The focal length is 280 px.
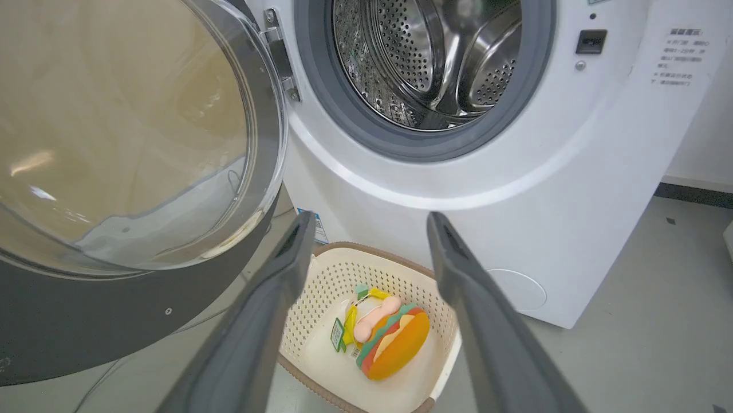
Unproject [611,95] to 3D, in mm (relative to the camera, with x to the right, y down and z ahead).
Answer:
(241, -105, 266)

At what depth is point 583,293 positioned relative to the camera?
0.42 metres

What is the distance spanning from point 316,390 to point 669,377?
558 mm

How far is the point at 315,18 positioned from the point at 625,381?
0.74 m

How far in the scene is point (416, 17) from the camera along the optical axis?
65.5 centimetres

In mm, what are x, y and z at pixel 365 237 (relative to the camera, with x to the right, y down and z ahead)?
(2, 74, 614)

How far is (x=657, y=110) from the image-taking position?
0.25 meters

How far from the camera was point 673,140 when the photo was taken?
254 millimetres

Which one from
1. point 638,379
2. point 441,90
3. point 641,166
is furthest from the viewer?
point 441,90

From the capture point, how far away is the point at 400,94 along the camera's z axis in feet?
2.53

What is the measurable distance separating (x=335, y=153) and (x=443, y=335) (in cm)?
37.2

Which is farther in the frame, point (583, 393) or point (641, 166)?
point (583, 393)

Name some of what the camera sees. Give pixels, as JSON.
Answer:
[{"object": "door", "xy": [86, 321]}]

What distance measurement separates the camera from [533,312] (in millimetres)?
494

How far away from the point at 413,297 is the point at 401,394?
15.7cm

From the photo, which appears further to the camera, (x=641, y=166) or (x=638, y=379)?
(x=638, y=379)

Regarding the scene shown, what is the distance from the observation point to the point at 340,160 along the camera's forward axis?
530 millimetres

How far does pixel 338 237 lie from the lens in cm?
67.1
